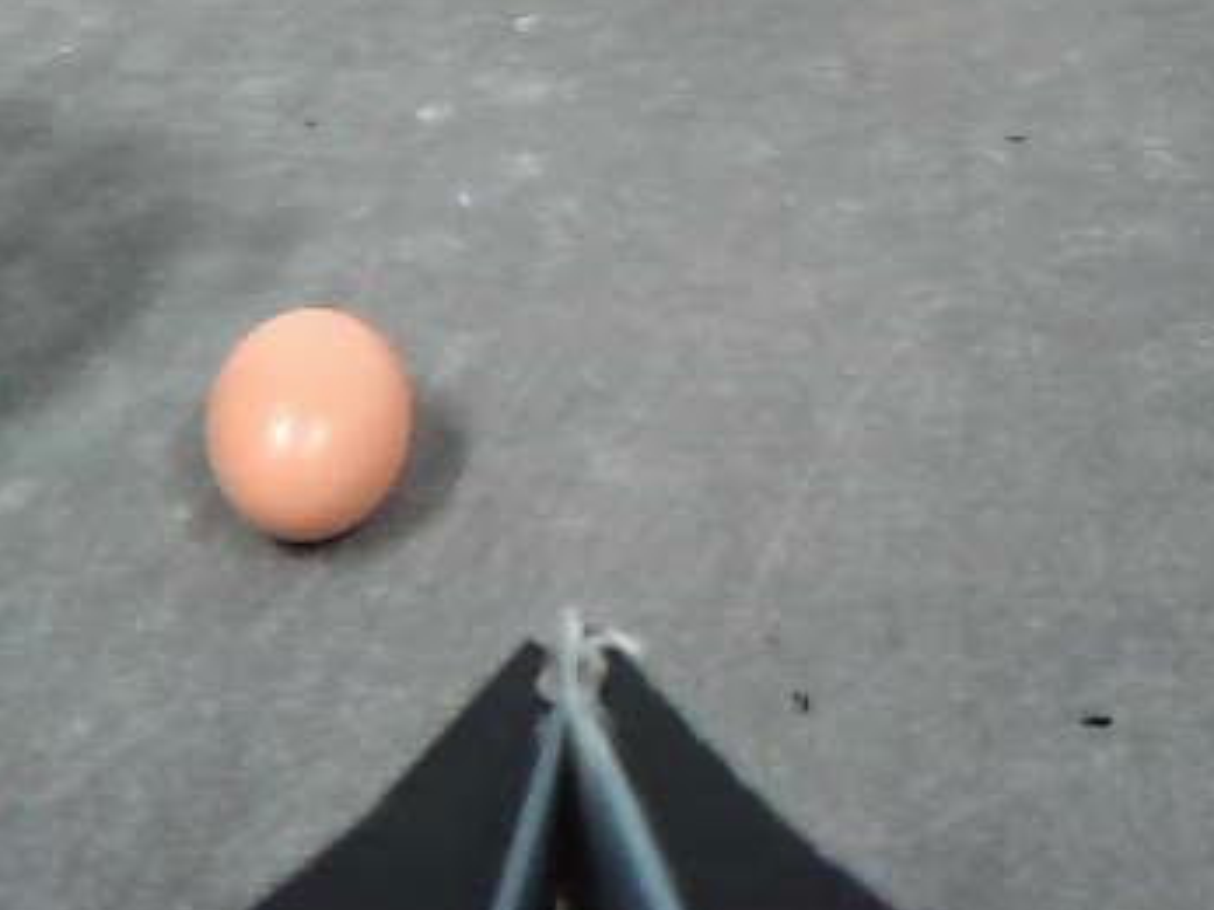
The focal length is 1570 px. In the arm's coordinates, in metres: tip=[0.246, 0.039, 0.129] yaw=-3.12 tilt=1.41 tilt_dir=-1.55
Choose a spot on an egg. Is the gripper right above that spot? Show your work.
Egg: pixel (309, 421)
Going straight down, the gripper lands: below the picture
Offset right in the picture ≈ -0.055 m
Offset up in the picture ≈ 0.165 m
Picture right, in the arm's axes = (cos(yaw), sin(yaw)) = (cos(-3.12), sin(-3.12)) = (-1.000, -0.022)
Picture up, in the arm's axes = (-sin(yaw), cos(yaw)) = (0.022, -1.000)
Move = offset right × picture right + offset up × picture up = -0.055 × (-1.000, -0.022) + 0.165 × (0.022, -1.000) = (0.059, -0.164) m
New position = tip + move = (0.246, 0.039) + (0.059, -0.164) = (0.305, -0.125) m
Distance to move = √(0.059² + (-0.164)²) = 0.174 m
Lined up (within 0.02 m)? 0.174 ≥ 0.02, so no
